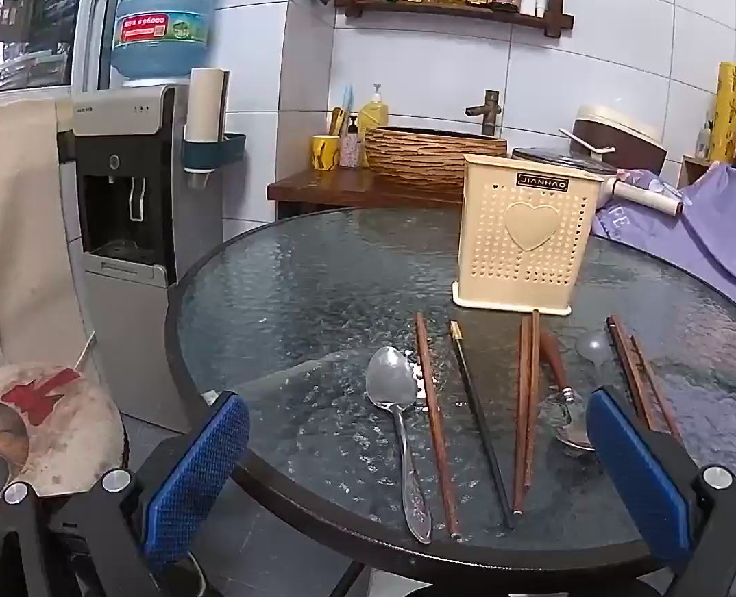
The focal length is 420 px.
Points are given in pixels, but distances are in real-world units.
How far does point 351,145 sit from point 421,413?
1.098 metres

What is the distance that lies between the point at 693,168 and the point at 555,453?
141.2 centimetres

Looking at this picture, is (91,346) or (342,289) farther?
(91,346)

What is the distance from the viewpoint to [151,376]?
1069 mm

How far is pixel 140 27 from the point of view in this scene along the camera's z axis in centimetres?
71.1

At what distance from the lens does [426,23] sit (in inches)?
45.43

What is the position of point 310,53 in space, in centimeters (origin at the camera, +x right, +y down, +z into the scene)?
(-19.0, -71.7, 108.4)

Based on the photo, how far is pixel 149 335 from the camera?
1002 millimetres

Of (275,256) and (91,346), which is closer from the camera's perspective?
(275,256)

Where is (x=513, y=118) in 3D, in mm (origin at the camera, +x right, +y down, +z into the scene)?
(468, -591, 1227)

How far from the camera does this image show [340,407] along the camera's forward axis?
293 mm

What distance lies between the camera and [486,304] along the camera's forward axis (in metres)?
0.438

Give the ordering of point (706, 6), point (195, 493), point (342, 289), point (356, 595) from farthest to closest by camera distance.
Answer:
point (706, 6), point (356, 595), point (342, 289), point (195, 493)

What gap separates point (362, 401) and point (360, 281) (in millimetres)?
219

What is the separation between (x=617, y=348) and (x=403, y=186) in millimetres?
750

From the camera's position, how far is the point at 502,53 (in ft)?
3.755

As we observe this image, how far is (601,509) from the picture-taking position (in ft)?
0.654
